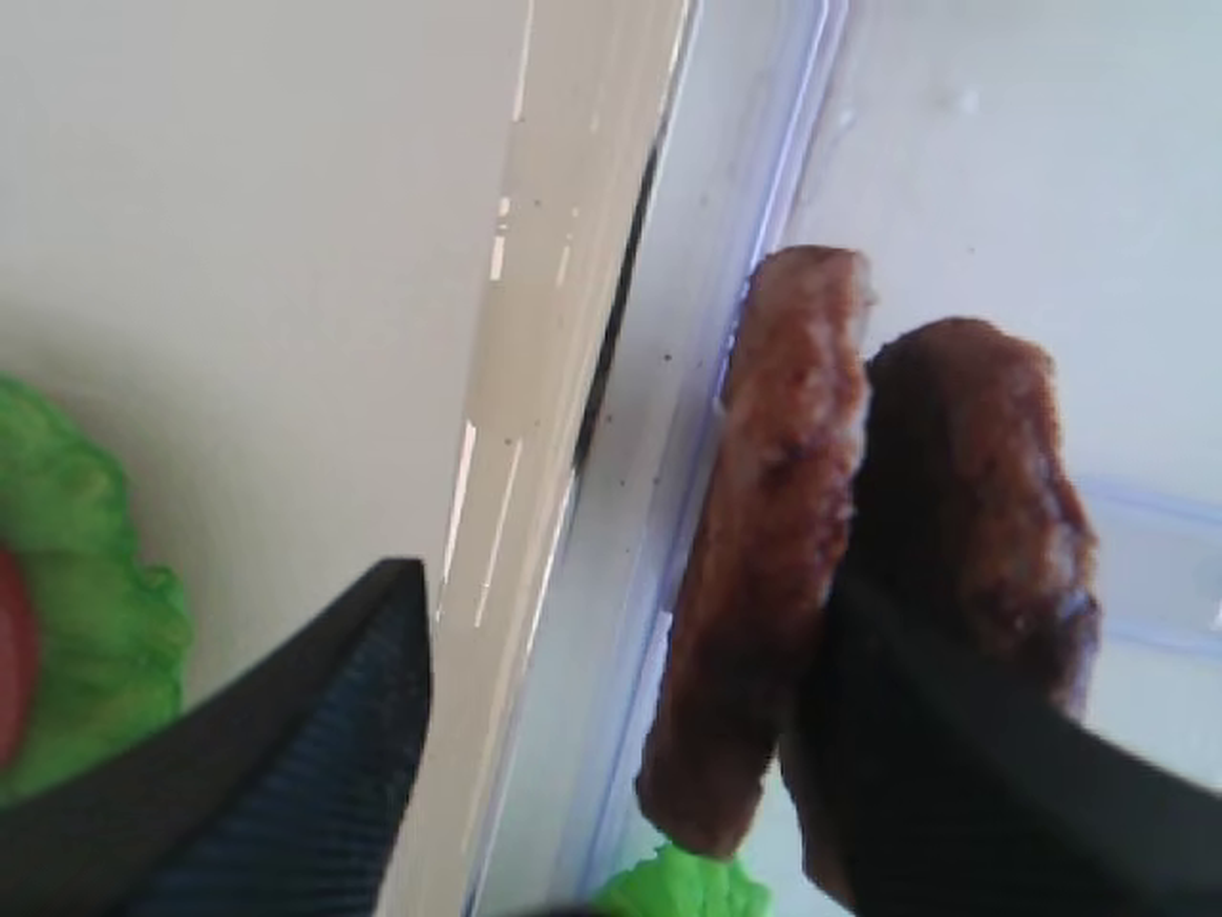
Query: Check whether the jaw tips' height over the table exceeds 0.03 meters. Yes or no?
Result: Yes.
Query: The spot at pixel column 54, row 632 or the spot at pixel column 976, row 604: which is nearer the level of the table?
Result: The spot at pixel column 54, row 632.
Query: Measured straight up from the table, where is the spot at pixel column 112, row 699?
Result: 0.02 meters.
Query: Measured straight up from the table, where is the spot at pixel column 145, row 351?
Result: 0.00 meters.
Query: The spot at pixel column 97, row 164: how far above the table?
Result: 0.00 meters.
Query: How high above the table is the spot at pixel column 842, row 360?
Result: 0.08 meters.
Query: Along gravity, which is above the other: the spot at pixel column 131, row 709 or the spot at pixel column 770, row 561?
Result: The spot at pixel column 770, row 561.
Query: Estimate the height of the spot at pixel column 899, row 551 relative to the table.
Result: 0.07 meters.
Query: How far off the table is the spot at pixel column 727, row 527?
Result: 0.09 meters.
